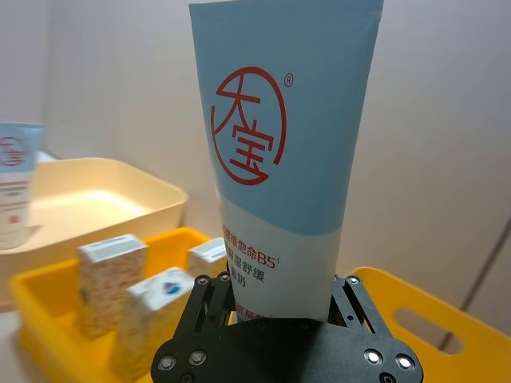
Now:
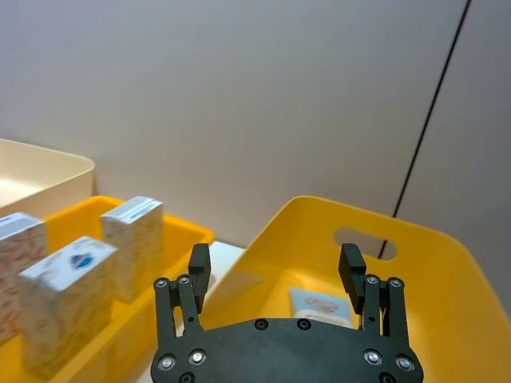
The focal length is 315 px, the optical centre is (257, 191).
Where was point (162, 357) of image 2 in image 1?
on the gripper
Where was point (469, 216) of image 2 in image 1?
out of view
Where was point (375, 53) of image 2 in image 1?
[463, 146]
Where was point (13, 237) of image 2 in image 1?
[125, 255]
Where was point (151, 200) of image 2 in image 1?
hidden
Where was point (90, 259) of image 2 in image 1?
[178, 288]
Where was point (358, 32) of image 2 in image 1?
[448, 125]
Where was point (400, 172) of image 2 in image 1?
[475, 265]
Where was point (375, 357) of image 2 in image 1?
on the gripper
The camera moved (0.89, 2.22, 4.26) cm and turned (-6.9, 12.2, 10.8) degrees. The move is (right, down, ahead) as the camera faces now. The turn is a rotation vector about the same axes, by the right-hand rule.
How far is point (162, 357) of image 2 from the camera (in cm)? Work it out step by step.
In image 1: it moves with the camera, so can't triangulate
Depth ≈ 11.1 cm
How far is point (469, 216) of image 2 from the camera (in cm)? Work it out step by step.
In image 1: out of view, so can't triangulate
Depth ≈ 39.0 cm
